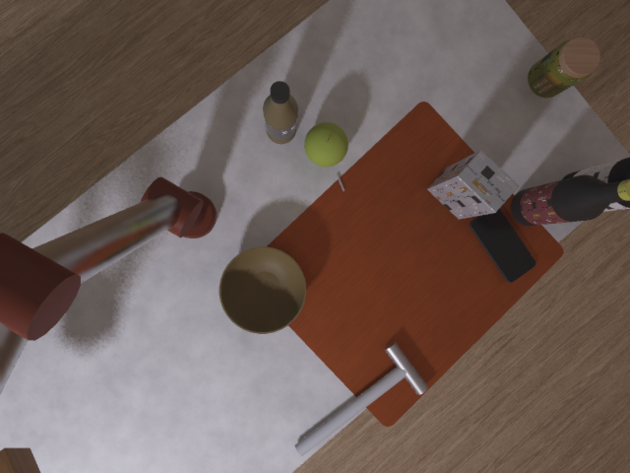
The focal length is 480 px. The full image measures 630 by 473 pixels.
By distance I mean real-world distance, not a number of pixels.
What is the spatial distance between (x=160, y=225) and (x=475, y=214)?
550 millimetres

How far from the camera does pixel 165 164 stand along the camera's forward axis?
939 mm

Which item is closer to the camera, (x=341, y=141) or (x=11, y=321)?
(x=11, y=321)

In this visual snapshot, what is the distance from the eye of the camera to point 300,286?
2.993ft

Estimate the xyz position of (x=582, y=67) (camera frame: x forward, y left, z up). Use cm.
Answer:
(86.6, -48.2, 30.5)

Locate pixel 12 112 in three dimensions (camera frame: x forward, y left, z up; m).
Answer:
(1.672, 1.056, 0.431)

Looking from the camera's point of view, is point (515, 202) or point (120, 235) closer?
point (120, 235)

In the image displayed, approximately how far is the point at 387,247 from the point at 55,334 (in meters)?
0.663

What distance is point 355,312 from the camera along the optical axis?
0.954 m

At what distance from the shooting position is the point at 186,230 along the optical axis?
0.760 metres

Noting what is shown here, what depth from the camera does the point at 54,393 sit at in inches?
35.97

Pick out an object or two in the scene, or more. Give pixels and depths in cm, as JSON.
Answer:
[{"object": "hammer", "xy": [367, 397], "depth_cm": 92.6}, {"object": "jar", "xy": [564, 67], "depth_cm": 87.0}, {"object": "phone", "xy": [503, 245], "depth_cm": 96.8}, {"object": "bottle", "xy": [567, 200], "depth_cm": 78.7}]

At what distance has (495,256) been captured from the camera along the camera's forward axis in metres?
0.966

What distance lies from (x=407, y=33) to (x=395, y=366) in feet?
2.206

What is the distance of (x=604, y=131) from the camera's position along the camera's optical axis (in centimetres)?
99.7

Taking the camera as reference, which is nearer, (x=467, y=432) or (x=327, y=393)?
(x=327, y=393)

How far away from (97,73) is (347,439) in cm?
157.1

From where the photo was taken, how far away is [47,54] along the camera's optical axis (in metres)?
1.685
